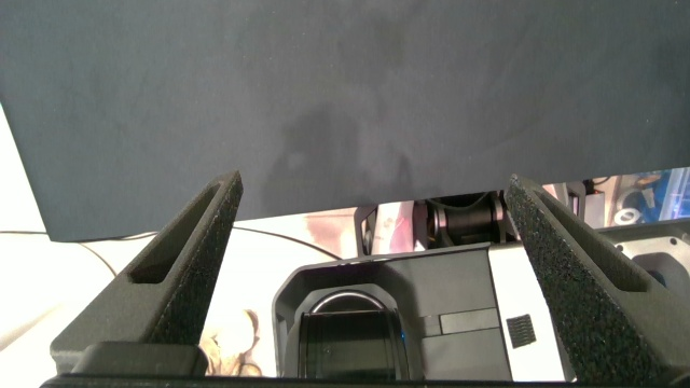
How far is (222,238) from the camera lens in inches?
4.21

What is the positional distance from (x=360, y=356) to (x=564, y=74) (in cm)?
28.2

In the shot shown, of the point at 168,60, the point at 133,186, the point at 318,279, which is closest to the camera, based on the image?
the point at 168,60

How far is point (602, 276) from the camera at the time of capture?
0.080 metres

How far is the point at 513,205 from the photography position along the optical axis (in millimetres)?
120

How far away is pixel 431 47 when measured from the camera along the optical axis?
28.5cm

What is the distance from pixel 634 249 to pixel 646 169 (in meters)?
0.124

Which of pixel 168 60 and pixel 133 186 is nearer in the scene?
pixel 168 60

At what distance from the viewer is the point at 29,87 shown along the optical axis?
27.3 centimetres

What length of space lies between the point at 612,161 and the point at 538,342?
0.193m

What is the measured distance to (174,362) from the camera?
0.060 meters

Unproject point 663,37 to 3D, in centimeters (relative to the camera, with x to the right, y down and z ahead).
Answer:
(27.0, -13.2, 29.4)

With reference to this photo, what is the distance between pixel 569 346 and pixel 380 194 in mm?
227

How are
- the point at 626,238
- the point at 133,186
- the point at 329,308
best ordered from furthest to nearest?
the point at 626,238 > the point at 329,308 > the point at 133,186

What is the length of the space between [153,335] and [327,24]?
10.44 inches

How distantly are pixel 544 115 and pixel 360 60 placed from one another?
0.168 meters

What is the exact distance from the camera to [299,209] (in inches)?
12.21

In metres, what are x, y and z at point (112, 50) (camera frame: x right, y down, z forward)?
(-0.181, -0.112, 0.270)

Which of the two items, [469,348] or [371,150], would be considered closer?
[371,150]

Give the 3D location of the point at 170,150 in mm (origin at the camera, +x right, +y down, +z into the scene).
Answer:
(-145, -36, 290)

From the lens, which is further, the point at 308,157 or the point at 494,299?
the point at 494,299

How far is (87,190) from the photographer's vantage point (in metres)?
0.294

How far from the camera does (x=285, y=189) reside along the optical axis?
30.5 centimetres
